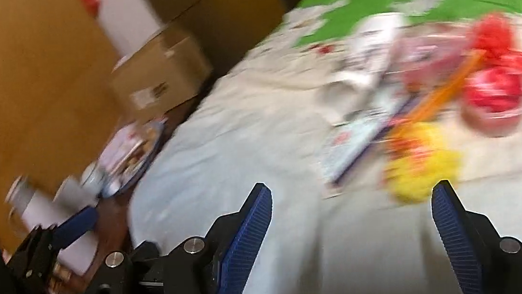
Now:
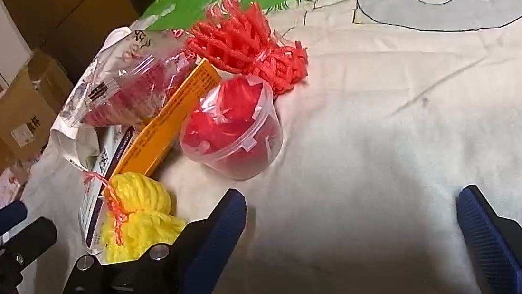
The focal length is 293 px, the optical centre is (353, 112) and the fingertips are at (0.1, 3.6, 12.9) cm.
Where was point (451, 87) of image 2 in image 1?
out of view
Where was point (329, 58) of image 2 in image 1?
out of view
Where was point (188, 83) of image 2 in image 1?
[464, 65]
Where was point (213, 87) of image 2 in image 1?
[476, 71]
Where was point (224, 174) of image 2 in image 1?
[485, 132]
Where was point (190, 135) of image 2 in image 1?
[473, 101]
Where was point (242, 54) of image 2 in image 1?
[503, 52]
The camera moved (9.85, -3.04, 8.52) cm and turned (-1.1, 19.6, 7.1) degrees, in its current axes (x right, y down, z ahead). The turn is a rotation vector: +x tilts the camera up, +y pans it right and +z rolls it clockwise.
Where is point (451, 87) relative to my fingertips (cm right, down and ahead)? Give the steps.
Match in image 1: out of view, so can't triangulate
Depth by eye ~ 14.5 cm
Right of the camera ~ 5.1 cm
Down from the camera ~ -1.3 cm
From the fingertips = (right, down, depth) - fingertips = (5.1, -1.3, 14.5) - (0.1, 3.6, 12.9) = (5.0, -4.9, 1.6) cm
Between the fingers? no
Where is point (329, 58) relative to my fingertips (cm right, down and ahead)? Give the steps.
Match in image 1: out of view, so can't triangulate
Depth by eye ~ 18.8 cm
Right of the camera = (x - centre x) * depth / focal length = (329 - 353) * 18.8 / 293 = -1.5 cm
Down from the camera = (y - centre y) * depth / focal length = (58 - 112) * 18.8 / 293 = -3.5 cm
From the fingertips = (right, down, depth) - fingertips = (-1.5, -3.5, 18.8) - (0.1, 3.6, 12.9) = (-1.6, -7.1, 5.9) cm
Between the fingers? no
